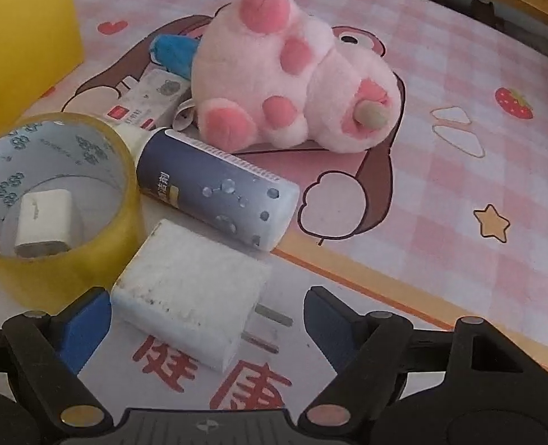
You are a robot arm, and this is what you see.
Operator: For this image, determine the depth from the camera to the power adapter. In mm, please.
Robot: 148 millimetres
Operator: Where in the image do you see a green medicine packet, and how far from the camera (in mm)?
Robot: I don't see any green medicine packet in this image.
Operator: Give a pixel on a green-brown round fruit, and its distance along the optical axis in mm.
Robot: This photo doesn't show any green-brown round fruit.
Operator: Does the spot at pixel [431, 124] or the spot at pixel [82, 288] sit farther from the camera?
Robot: The spot at pixel [431, 124]
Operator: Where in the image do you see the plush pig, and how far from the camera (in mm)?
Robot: [291, 84], 183 millimetres
